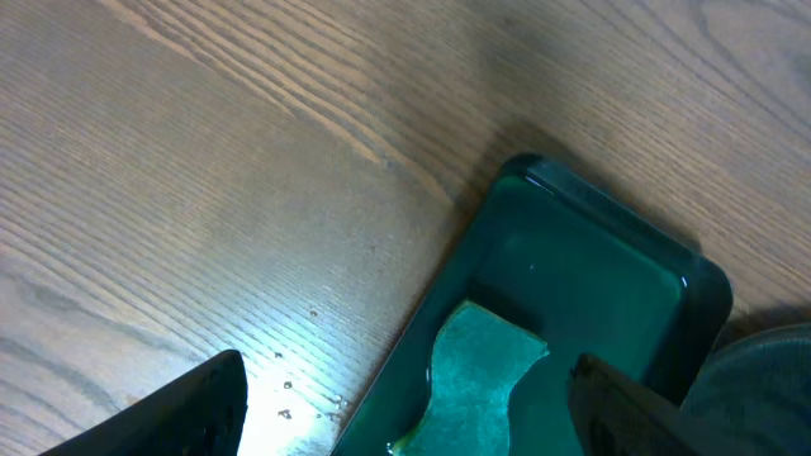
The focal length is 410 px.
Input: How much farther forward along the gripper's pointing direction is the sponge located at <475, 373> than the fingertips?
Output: 13.3 centimeters
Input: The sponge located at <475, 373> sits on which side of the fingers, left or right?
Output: right
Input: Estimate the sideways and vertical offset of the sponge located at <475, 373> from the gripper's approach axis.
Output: 4.5 centimeters right; 13.4 centimeters down
